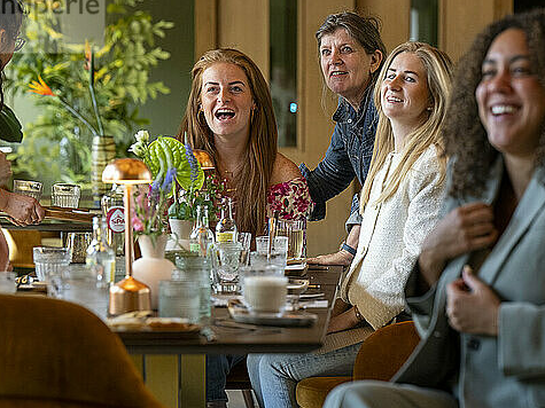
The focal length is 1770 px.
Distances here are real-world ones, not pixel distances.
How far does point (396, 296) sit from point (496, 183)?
1.65 m

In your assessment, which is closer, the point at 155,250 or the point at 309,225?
the point at 155,250

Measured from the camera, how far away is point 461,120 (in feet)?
11.9

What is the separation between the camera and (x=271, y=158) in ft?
22.4

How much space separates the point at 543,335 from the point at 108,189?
629 centimetres

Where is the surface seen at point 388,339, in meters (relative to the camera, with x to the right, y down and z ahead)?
(0.29, 0.34, 4.39)

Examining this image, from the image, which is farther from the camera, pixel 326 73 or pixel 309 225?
pixel 309 225

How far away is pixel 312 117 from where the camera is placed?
1050 cm

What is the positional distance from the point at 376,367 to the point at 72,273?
2.95ft

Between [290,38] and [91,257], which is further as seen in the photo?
[290,38]

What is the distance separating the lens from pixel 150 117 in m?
11.8

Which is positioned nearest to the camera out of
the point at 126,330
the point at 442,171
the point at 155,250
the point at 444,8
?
the point at 126,330

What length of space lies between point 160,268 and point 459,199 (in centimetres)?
87

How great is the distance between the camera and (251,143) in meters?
6.78

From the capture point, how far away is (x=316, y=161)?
10546 millimetres

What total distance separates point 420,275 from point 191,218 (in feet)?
5.46

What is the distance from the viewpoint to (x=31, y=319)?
10.4ft

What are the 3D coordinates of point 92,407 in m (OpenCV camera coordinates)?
(-0.33, 0.37, 3.21)

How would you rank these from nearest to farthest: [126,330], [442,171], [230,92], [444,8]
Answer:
[126,330], [442,171], [230,92], [444,8]

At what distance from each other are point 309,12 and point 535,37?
283 inches

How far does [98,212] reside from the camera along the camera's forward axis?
7.40 meters

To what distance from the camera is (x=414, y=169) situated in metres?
5.29

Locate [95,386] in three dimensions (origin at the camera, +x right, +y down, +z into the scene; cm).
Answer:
(-32, 33, 318)
